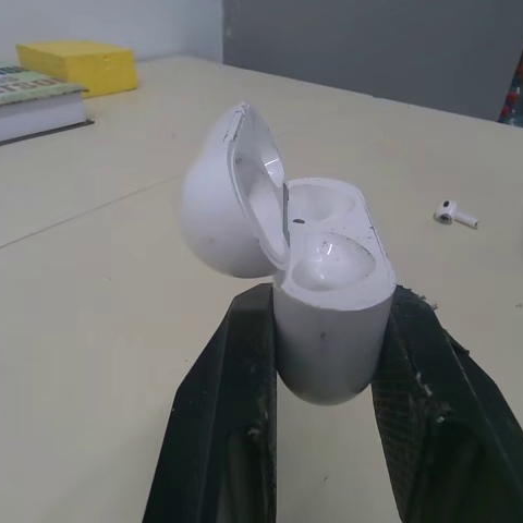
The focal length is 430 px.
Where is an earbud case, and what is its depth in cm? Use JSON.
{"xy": [231, 218], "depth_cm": 6.8}
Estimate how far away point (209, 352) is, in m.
0.068
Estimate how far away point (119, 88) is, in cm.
55.5
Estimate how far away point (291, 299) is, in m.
0.069
